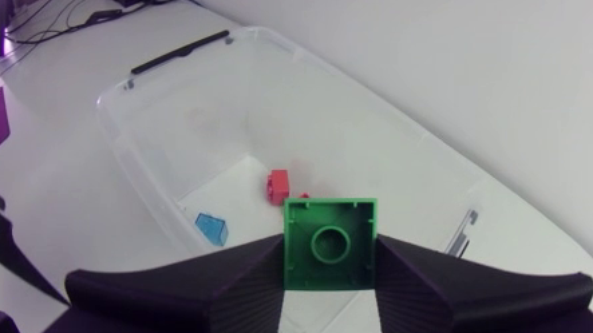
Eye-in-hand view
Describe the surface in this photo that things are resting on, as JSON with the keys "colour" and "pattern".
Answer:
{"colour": "white", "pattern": "plain"}
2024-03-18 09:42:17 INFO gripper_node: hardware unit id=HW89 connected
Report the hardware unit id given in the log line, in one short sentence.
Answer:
The hardware unit id is HW89.
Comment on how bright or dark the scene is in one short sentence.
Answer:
The scene is brightly lit, with a pale, washed-out look.
How far away does the spot at (390, 186) sit from the point where this was shot? Measure in cm. A rough figure will do. Format: JSON
Answer:
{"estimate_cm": 27}
If I'm looking through this camera, how far away is the green brick at pixel (329, 242)? Measure in cm. A rough figure will do. Format: JSON
Answer:
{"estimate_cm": 10}
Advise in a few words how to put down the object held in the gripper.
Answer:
Lower it gently, then open the jaws.
